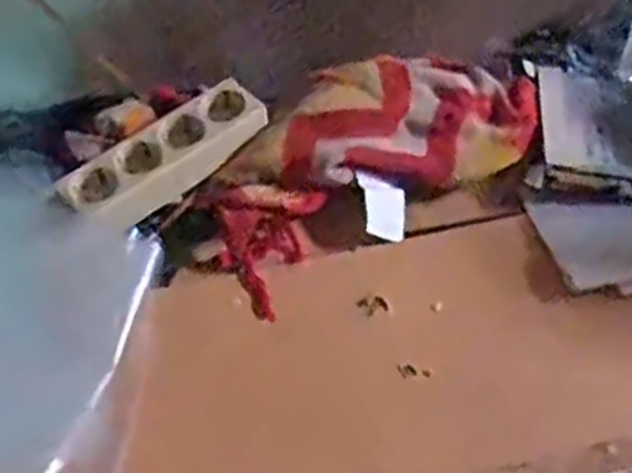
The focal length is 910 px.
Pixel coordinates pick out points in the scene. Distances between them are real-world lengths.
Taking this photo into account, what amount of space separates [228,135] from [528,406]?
342 millimetres

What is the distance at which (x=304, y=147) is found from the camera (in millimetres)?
794

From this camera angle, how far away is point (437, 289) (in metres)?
0.74

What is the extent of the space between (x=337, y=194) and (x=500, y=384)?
8.32 inches

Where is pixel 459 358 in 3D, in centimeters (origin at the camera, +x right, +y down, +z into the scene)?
(11.1, 9.4, 69.8)

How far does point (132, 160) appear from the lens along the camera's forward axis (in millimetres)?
765

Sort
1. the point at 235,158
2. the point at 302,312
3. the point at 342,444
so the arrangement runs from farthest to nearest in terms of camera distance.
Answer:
the point at 235,158 → the point at 302,312 → the point at 342,444

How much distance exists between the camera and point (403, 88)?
81.8cm

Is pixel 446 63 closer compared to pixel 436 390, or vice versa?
pixel 436 390

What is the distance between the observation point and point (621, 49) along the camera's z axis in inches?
35.33

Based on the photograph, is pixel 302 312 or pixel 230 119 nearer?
pixel 302 312

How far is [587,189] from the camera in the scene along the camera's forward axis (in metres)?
0.80

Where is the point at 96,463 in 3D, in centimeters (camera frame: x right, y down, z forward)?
(-14.7, 15.2, 60.8)

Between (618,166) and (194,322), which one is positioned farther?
(618,166)

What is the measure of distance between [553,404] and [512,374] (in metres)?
0.04

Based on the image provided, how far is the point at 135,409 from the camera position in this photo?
0.64 meters

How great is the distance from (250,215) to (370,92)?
158 mm

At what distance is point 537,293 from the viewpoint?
750 mm

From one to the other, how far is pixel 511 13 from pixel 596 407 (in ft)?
1.29

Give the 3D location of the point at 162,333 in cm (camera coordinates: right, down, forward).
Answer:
(-11.7, 7.4, 69.1)

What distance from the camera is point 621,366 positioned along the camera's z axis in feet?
2.31

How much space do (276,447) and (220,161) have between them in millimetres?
265

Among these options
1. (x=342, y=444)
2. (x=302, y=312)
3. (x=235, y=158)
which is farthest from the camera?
(x=235, y=158)
